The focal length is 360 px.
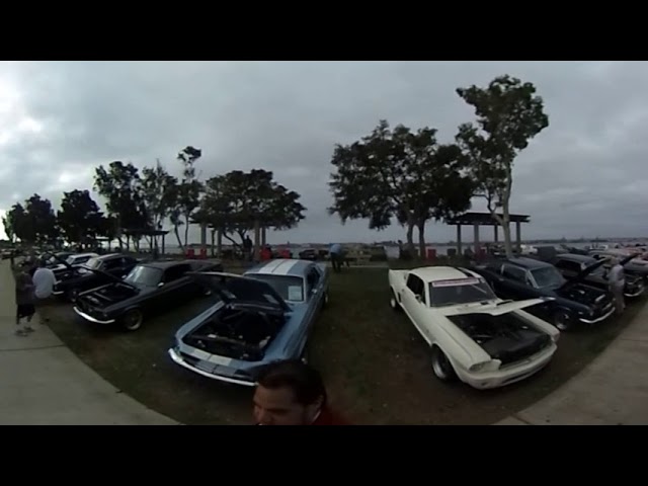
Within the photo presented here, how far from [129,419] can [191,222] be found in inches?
515

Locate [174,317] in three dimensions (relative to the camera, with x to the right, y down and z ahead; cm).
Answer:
(-246, 123, 595)

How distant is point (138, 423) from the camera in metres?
3.14

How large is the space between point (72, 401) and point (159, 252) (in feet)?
45.1

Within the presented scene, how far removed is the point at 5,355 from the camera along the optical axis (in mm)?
4508

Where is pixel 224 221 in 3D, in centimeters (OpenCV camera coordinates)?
(-367, -80, 1331)

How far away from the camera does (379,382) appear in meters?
4.01

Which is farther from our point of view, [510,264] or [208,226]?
[208,226]

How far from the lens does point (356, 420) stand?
3.36 m

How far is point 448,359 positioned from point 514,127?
1130cm

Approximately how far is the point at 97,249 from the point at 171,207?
415 inches

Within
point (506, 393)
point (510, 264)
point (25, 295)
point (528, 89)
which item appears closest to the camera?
point (506, 393)

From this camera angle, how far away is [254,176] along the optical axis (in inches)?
520

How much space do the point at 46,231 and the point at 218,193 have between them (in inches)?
599

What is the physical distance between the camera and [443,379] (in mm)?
3916

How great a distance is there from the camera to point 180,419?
3.31m

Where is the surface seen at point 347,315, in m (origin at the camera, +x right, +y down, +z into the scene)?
(0.40, 1.21, 6.02)

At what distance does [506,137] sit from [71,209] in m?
24.4

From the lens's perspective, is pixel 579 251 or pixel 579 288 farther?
pixel 579 251

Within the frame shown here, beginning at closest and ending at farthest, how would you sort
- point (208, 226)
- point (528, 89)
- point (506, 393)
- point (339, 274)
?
1. point (506, 393)
2. point (339, 274)
3. point (528, 89)
4. point (208, 226)

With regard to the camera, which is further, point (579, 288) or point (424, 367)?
point (579, 288)

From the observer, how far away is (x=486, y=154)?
1286 centimetres

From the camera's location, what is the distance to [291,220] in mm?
13711
